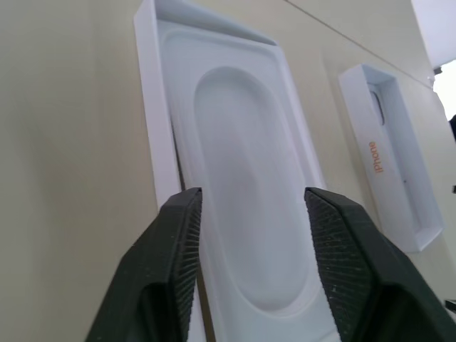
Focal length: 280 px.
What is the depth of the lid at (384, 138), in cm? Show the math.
True size ≈ 18.7 cm
Endpoints: (362, 64), (420, 251)
Size in pixels = √((420 - 362)² + (251 - 64)²) = 196 px
Distance from the camera = focal length · true size / size in pixels = 280 · 18.7 / 196 = 26.7 cm
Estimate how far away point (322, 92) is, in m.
0.26
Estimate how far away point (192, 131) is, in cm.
13.9
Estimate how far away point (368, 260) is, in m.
0.06
